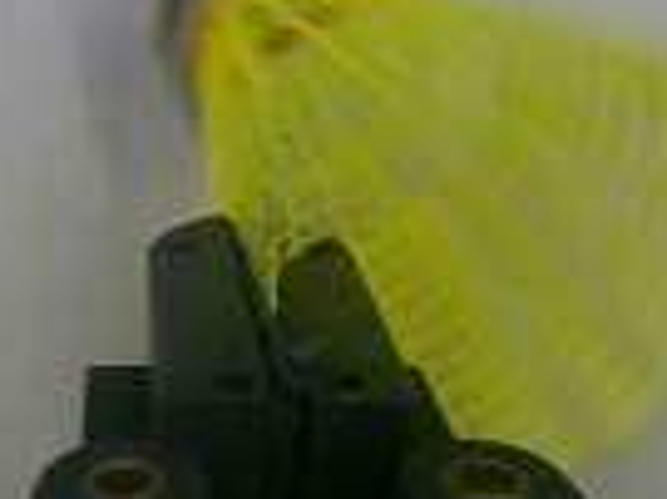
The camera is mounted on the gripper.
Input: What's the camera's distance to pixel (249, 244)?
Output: about 4.3 in
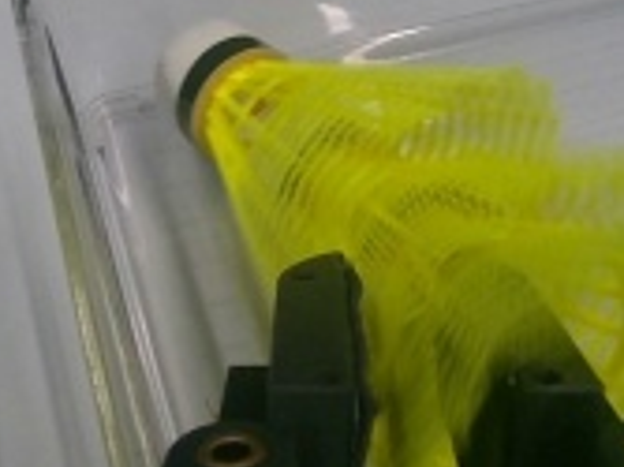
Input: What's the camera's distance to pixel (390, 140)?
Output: about 5.3 in
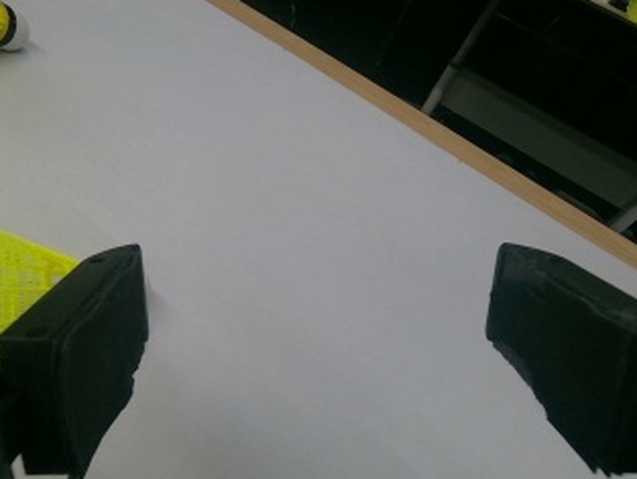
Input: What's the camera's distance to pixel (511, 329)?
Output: about 3.6 in
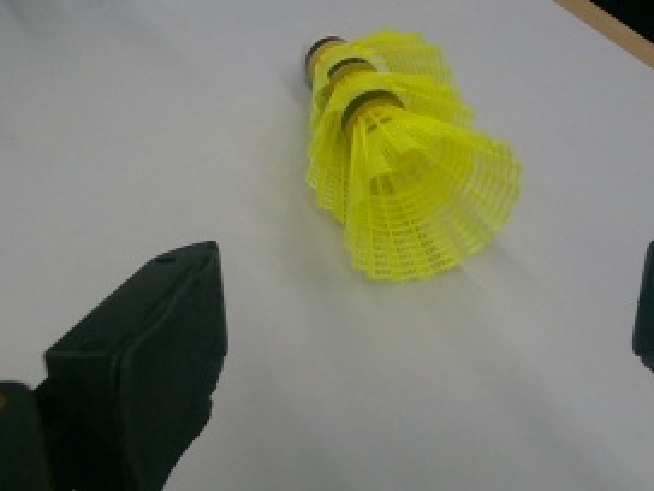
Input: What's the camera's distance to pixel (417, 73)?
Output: about 7.9 in
